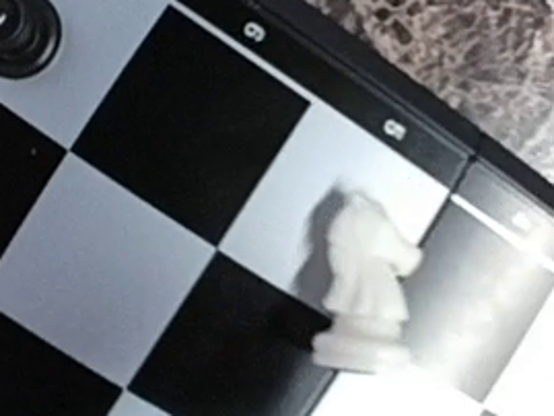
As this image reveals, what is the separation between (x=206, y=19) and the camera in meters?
0.122

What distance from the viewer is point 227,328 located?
129mm

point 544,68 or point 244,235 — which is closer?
point 244,235

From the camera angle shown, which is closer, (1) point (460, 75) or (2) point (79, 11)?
(2) point (79, 11)

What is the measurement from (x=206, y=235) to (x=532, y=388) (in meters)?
0.076

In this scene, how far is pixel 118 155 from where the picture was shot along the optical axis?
0.122 m

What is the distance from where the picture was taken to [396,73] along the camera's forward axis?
0.129 metres

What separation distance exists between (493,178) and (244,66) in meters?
0.053

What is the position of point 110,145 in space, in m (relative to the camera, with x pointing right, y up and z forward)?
(-0.029, 0.011, 0.122)

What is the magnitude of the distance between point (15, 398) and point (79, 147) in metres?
0.048

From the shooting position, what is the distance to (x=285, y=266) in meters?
0.129

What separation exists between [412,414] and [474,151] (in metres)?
0.054

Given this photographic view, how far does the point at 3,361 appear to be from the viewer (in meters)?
0.122

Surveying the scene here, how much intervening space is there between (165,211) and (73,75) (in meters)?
0.029

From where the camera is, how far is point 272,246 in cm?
12.9

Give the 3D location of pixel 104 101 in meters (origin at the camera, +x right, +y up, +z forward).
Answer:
(-0.030, 0.018, 0.121)

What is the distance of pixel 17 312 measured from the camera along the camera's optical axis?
0.399 feet

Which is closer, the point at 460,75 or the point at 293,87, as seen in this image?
the point at 293,87

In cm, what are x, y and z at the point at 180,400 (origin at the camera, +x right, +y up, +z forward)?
(-1.8, -3.6, 12.8)

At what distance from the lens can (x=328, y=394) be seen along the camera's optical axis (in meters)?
0.133

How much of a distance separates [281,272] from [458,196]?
37 mm
